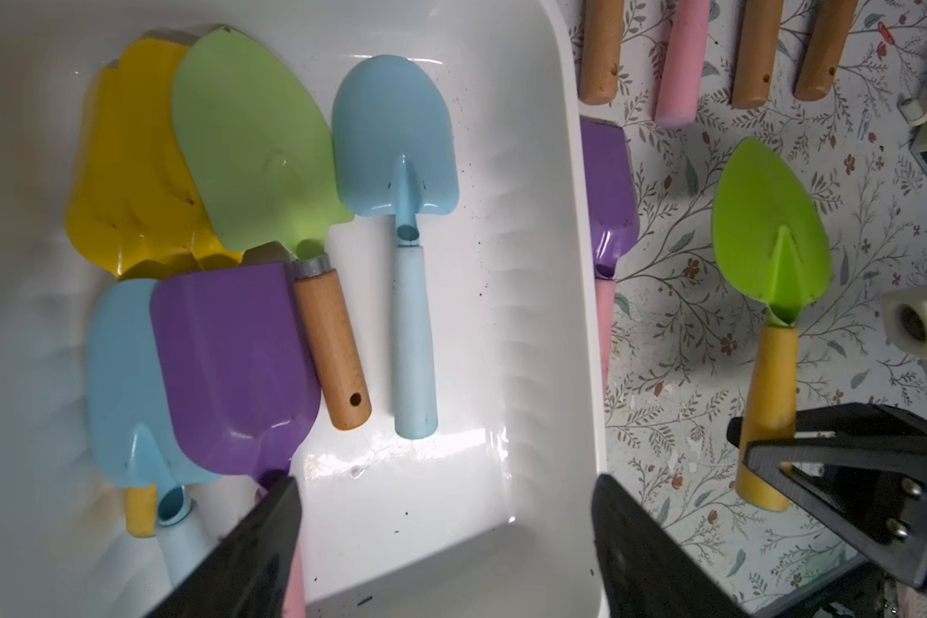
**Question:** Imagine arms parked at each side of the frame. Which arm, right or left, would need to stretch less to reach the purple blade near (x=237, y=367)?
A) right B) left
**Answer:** B)

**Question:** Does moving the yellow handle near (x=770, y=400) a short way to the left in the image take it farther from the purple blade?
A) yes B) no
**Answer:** B)

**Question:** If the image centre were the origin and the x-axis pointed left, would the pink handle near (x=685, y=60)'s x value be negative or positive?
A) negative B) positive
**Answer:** A)

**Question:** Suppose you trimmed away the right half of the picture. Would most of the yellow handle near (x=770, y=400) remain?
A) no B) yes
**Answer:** A)

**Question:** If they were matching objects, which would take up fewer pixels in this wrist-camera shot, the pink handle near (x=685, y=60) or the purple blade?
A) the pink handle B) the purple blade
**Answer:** A)

